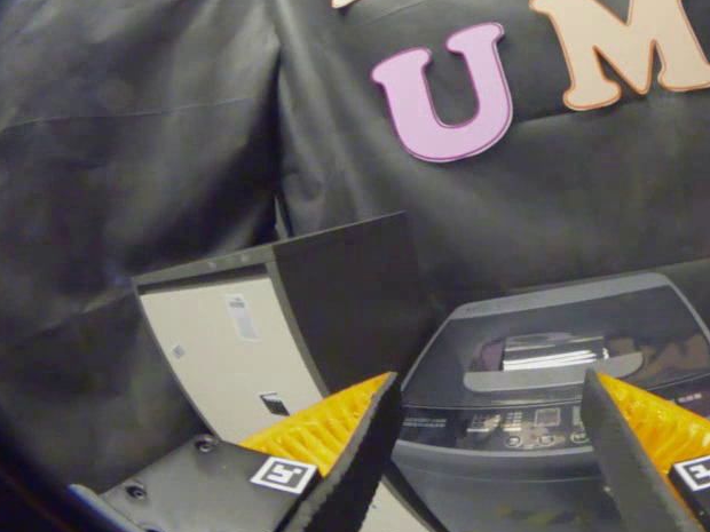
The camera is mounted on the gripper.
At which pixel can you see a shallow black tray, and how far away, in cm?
I'd need a view that shows the shallow black tray, and this one doesn't.
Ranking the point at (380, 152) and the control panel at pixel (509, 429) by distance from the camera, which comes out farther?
The point at (380, 152) is deeper.
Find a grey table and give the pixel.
This photo doesn't show any grey table.
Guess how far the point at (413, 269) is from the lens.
Approximately 54.5 centimetres.
